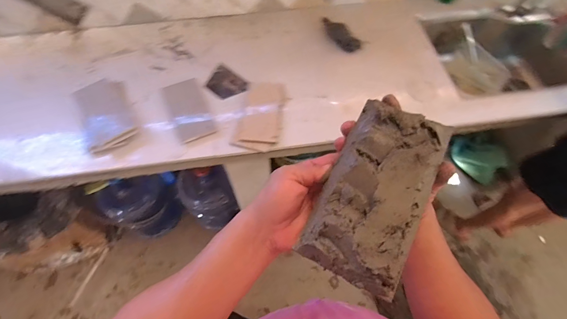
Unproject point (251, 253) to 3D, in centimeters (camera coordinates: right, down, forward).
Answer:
(-3.5, 10.2, 31.5)

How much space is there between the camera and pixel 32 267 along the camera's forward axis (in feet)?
4.593

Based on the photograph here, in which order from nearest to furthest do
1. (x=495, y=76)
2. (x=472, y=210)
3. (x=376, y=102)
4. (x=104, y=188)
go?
1. (x=376, y=102)
2. (x=495, y=76)
3. (x=104, y=188)
4. (x=472, y=210)

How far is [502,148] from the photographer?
4.842ft

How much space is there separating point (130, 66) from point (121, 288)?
1.113 meters

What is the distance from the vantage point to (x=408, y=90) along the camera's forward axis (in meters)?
0.864

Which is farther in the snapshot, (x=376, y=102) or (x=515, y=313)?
(x=515, y=313)

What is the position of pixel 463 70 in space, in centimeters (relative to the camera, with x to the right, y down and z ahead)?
(63.1, -31.3, 101.8)

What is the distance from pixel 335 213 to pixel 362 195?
32 mm

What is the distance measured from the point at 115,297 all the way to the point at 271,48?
1.364 m

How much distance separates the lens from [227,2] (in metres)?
0.954

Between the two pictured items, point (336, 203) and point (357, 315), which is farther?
point (357, 315)

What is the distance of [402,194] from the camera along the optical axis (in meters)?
0.282

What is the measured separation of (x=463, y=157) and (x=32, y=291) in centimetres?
227.9

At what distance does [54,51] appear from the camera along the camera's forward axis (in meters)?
0.954

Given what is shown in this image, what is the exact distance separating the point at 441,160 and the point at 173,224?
4.726 feet

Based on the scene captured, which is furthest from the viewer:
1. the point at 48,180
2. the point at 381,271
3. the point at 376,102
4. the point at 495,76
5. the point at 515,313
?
the point at 515,313

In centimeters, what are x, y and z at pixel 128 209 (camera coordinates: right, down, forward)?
(-65.9, 21.2, 124.0)

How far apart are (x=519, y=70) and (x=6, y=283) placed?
7.943 feet

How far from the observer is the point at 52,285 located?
138.3 centimetres

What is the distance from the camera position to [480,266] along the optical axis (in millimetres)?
1401

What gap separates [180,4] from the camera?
3.050 feet

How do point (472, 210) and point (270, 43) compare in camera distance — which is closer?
point (270, 43)
